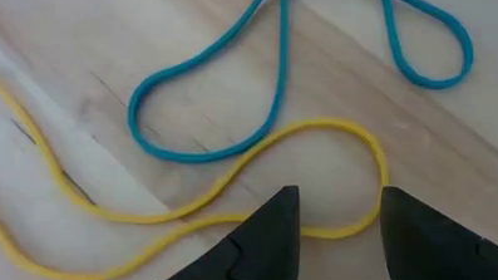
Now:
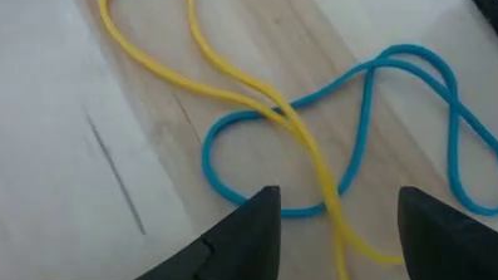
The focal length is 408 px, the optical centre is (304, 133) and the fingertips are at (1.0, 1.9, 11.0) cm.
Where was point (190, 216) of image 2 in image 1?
[143, 186]
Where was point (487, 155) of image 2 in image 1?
[433, 26]
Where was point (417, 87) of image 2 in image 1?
out of view
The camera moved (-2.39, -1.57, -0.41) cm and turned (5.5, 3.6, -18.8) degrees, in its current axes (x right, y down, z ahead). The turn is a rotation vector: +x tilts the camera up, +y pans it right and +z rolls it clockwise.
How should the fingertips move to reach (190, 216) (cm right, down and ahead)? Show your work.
In image 1: (143, 186)
Lens distortion: small
Without the rotation = (143, 186) rotated by (-5.5, -3.6, 18.8) degrees = (96, 166)
Disparity in x = 96 − 190 = -94 px
Pixels from centre = 96 − 304 = -208 px
Depth = (focal length × move right − pixels from centre × move ahead) ÷ disparity = (408 × (-2.39) − (-208) × (-0.41)) ÷ (-94) = (-975.12 − 85.28) ÷ (-94) = -1060.4 ÷ (-94) = 11.3 cm
Right of the camera = (x − centre x) × depth ÷ focal length = (190 − 304) × 11.3 ÷ 408 = -3.2 cm
Down from the camera = (y − centre y) × depth ÷ focal length = (216 − 133) × 11.3 ÷ 408 = 2.3 cm
From the fingertips = (right, down, depth) − fingertips = (-3.2, 2.3, 11.3) − (1.0, 1.9, 11.0) = (-4.2, 0.4, 0.3) cm
Between the fingers? maybe
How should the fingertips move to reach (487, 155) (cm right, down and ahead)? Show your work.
In image 1: (433, 26)
Lens distortion: small
Without the rotation = (433, 26) rotated by (-5.5, -3.6, 18.8) degrees = (424, 109)
Disparity in x = 424 − 487 = -63 px
Pixels from centre = 424 − 304 = 120 px
Depth = (focal length × move right − pixels from centre × move ahead) ÷ disparity = (408 × (-2.39) − 120 × (-0.41)) ÷ (-63) = (-975.12 − (-49.2)) ÷ (-63) = -925.92 ÷ (-63) = 14.7 cm
Right of the camera = (x − centre x) × depth ÷ focal length = (487 − 304) × 14.7 ÷ 408 = 6.6 cm
Down from the camera = (y − centre y) × depth ÷ focal length = (155 − 133) × 14.7 ÷ 408 = 0.8 cm
From the fingertips = (right, down, depth) − fingertips = (6.6, 0.8, 14.7) − (1.0, 1.9, 11.0) = (5.6, -1.1, 3.7) cm
Between the fingers? no
